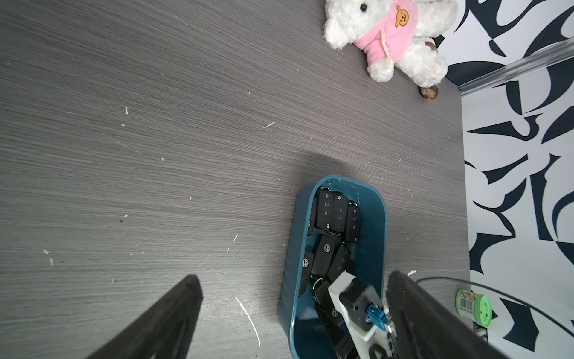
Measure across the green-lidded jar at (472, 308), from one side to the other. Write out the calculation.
Real span ~ 6.1 cm
Edges: (470, 318), (477, 294)
Apparent span = sqrt((477 - 470)**2 + (318 - 294)**2) = 25 px
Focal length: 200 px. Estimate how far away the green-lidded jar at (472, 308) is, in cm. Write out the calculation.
Depth = focal length * real span / apparent span = 200 * 6.1 / 25 = 48.8 cm
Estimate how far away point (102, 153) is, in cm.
23.2
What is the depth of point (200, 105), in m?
0.29
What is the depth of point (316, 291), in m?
0.30
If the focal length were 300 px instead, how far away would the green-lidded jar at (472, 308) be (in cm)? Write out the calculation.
Depth = focal length * real span / apparent span = 300 * 6.1 / 25 = 73.2 cm
